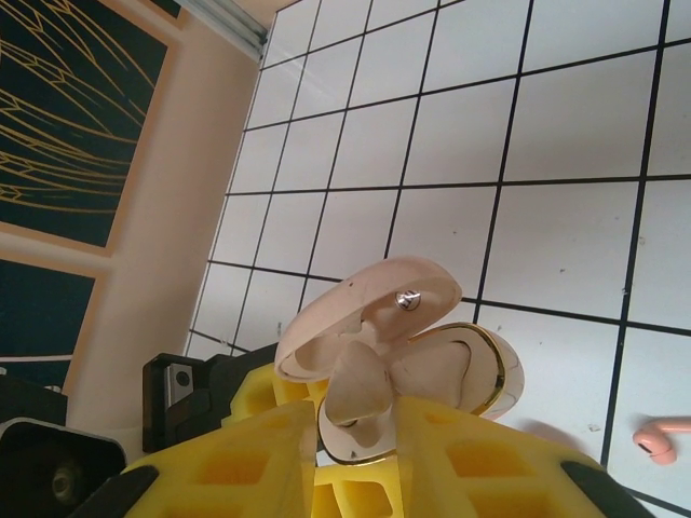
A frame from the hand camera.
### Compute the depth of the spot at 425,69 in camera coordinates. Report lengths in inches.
approx. 17.2 inches

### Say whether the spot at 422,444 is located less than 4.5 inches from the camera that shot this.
yes

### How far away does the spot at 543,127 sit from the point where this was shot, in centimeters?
approx. 34.2 centimeters

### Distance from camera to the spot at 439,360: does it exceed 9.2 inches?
no

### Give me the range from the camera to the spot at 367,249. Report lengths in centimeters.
approx. 42.8 centimeters

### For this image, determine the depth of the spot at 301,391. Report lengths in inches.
approx. 5.8 inches

